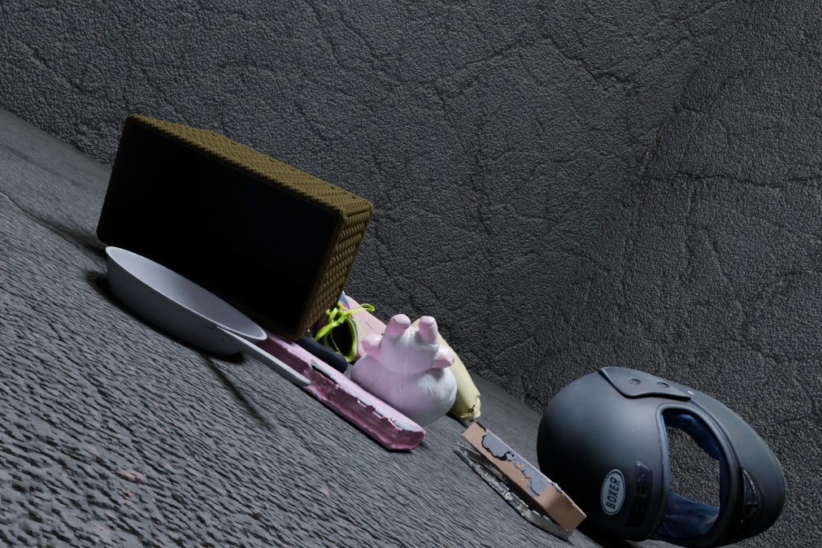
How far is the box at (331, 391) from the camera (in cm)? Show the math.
Endpoints: (262, 342), (417, 446)
Actual size: about 22.6 cm
Apparent size = sqrt((417 - 262)^2 + (446 - 342)^2) = 187 px
Focal length: about 750 px
Distance = focal length * actual size / apparent size = 750 * 22.6 / 187 = 90.6 cm
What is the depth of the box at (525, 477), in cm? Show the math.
Endpoints: (461, 435), (576, 528)
Actual size: about 19.4 cm
Apparent size = sqrt((576 - 461)^2 + (528 - 435)^2) = 148 px
Distance = focal length * actual size / apparent size = 750 * 19.4 / 148 = 98.3 cm
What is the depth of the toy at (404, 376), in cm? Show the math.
Endpoints: (365, 337), (456, 397)
Actual size: about 13.8 cm
Apparent size = sqrt((456 - 365)^2 + (397 - 337)^2) = 109 px
Distance = focal length * actual size / apparent size = 750 * 13.8 / 109 = 95.0 cm
